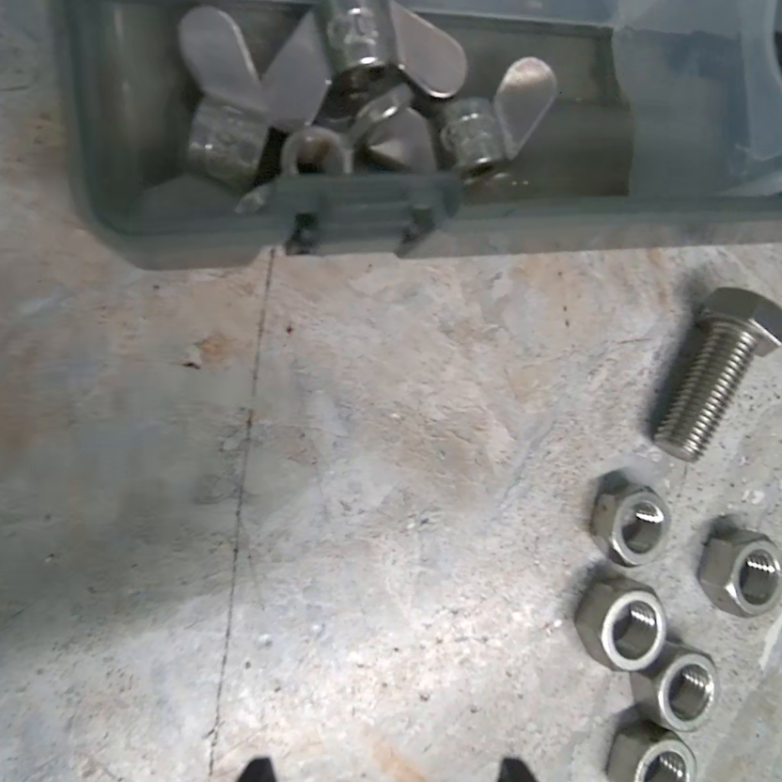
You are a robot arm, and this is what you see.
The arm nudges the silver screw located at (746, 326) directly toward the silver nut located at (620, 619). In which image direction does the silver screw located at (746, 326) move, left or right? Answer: left
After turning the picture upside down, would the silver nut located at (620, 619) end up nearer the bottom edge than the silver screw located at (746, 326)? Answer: no
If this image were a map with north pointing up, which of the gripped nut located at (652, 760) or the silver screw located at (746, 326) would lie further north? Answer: the silver screw
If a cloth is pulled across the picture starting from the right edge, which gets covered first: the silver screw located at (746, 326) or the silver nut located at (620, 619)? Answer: the silver screw
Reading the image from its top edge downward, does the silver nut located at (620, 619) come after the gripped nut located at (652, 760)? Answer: no
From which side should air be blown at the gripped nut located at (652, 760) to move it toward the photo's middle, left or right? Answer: right
